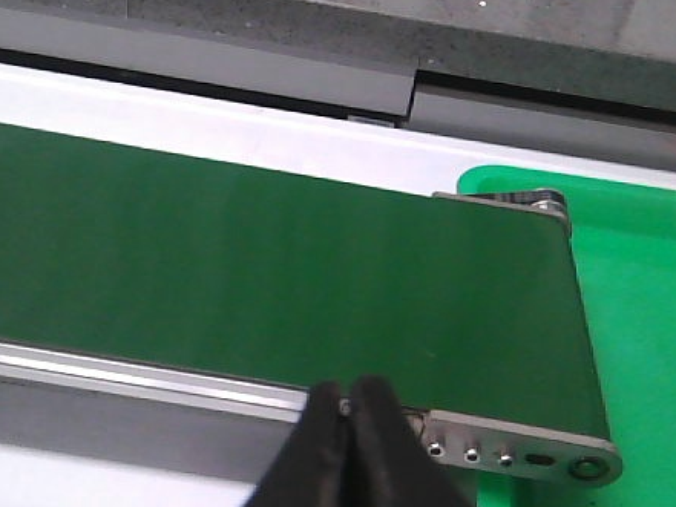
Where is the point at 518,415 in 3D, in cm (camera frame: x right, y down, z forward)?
(7.4, 6.7, 31.2)

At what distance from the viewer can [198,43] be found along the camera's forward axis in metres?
0.580

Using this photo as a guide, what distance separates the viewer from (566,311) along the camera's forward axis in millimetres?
363

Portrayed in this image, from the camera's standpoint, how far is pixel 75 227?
365 millimetres

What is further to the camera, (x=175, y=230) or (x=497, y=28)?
(x=497, y=28)

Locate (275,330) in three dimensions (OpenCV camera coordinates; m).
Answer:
(-0.028, 0.034, 0.332)

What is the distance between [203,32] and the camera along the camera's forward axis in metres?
0.571

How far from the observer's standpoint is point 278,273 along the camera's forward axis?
0.360m

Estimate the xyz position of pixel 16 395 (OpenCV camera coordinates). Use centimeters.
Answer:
(-13.9, 6.2, 33.3)

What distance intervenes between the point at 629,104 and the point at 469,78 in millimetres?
121

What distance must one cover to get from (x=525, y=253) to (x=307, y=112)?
278 mm

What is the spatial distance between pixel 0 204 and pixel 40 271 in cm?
5.3

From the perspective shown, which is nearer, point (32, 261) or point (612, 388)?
point (32, 261)

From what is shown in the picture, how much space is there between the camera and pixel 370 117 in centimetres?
61.2

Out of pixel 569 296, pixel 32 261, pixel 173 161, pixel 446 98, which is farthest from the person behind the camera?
pixel 446 98

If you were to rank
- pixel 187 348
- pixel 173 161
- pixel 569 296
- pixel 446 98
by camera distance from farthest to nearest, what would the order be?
pixel 446 98 > pixel 173 161 > pixel 569 296 > pixel 187 348

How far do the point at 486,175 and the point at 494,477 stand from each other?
235mm

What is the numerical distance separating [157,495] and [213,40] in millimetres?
358

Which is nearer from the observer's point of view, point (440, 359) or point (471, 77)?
point (440, 359)

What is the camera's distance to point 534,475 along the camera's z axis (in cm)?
31.3

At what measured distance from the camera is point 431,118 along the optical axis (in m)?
0.608

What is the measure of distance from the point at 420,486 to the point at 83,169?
35.5 cm

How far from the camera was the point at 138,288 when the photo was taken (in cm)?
34.0
